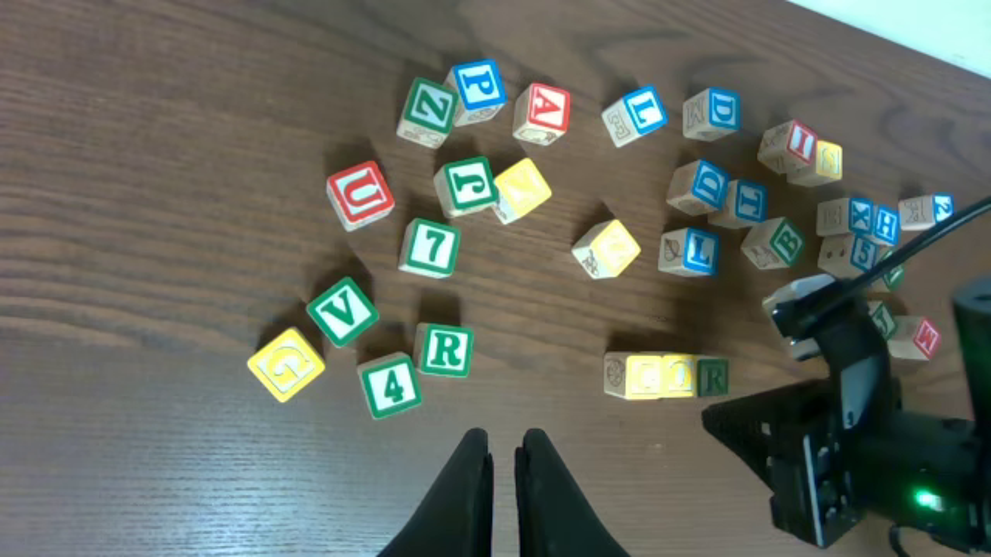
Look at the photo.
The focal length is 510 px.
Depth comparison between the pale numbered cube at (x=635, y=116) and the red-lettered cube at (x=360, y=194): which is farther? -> pale numbered cube
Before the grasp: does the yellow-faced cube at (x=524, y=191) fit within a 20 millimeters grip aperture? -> no
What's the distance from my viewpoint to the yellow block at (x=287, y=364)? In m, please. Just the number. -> 0.28
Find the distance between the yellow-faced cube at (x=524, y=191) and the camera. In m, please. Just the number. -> 0.33
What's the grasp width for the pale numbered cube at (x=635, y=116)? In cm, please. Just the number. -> 4
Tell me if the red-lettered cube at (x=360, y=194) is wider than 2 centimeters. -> yes
